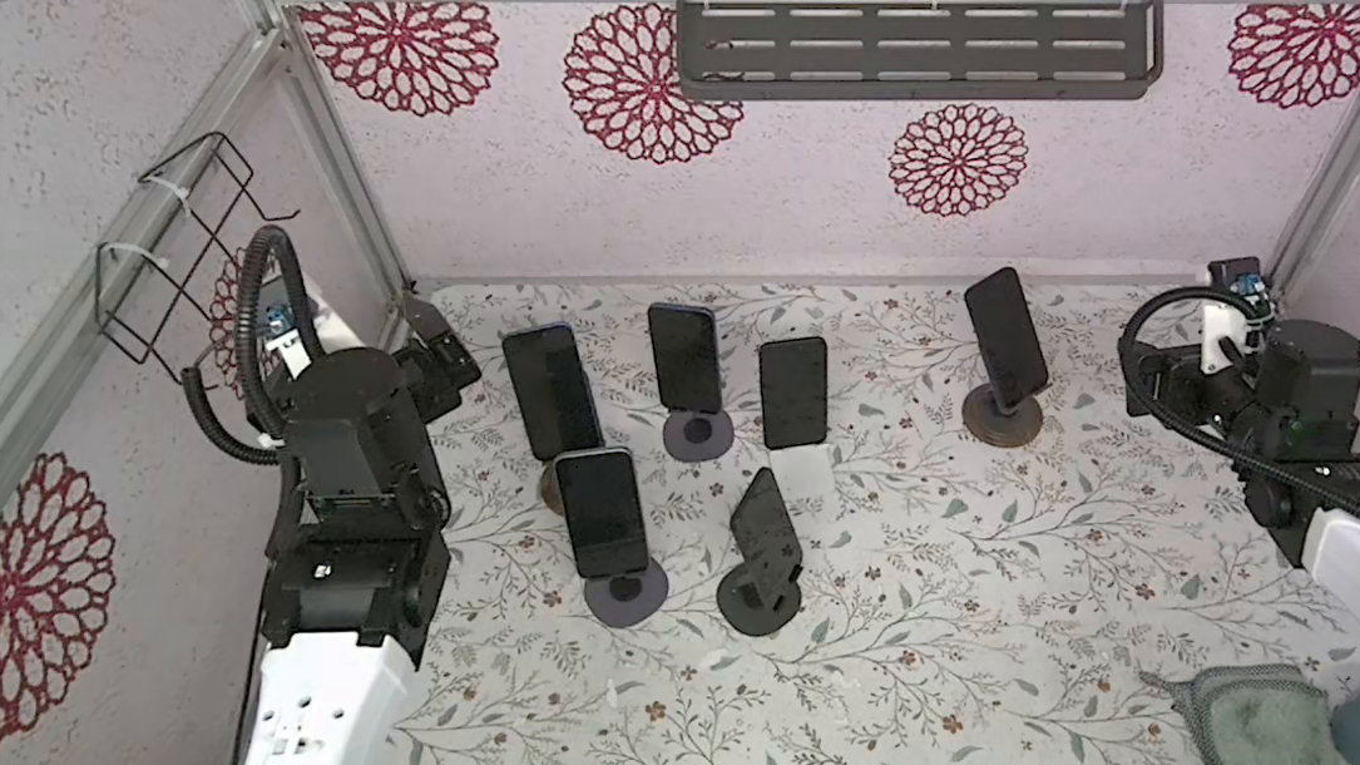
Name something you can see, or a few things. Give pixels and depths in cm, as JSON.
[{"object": "black phone", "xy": [766, 532], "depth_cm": 87.5}, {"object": "black phone on white stand", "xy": [790, 363], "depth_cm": 96.0}, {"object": "dark grey round stand", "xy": [757, 600], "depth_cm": 88.6}, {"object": "purple grey round stand front", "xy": [621, 601], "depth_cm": 95.2}, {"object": "black phone", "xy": [688, 365], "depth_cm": 99.6}, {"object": "grey round stand back", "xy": [696, 438], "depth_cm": 108.4}]
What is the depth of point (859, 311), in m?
1.214
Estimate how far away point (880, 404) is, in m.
1.118
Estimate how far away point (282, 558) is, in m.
0.531
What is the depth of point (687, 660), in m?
0.917
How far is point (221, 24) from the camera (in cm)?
91.2
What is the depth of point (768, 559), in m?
1.025
